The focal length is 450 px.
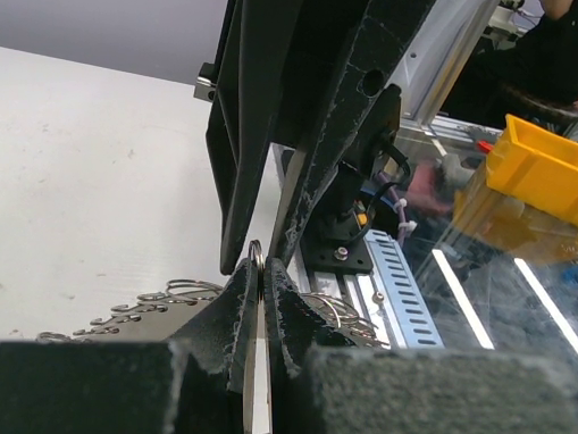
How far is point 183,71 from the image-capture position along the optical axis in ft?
2.22

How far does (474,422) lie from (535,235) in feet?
2.14

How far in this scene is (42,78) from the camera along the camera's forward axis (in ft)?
1.75

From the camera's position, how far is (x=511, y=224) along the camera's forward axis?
0.61 m

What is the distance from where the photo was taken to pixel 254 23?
0.466 feet

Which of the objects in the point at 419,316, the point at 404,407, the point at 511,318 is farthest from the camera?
the point at 511,318

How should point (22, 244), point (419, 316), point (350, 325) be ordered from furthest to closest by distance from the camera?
point (419, 316)
point (350, 325)
point (22, 244)

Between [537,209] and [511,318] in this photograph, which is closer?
[511,318]

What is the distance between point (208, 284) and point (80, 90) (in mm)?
338

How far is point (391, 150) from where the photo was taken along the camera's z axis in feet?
1.36

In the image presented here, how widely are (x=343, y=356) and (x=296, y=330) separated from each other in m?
0.05

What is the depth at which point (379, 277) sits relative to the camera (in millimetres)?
447

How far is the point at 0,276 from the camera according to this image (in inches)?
12.33

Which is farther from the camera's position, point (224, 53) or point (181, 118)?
point (181, 118)

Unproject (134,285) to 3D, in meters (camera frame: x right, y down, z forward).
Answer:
(-0.122, 0.054, 0.345)

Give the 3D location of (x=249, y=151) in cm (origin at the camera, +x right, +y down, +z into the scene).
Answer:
(-1.4, -2.3, 15.3)

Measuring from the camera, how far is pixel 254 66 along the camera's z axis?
14.8 centimetres

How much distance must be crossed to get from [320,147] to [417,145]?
599mm

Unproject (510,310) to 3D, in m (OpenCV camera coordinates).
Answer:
(0.227, 0.096, 0.469)

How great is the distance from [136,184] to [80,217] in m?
0.07

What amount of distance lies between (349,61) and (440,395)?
0.442 feet

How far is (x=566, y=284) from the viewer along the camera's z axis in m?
0.54

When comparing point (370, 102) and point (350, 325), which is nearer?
point (370, 102)
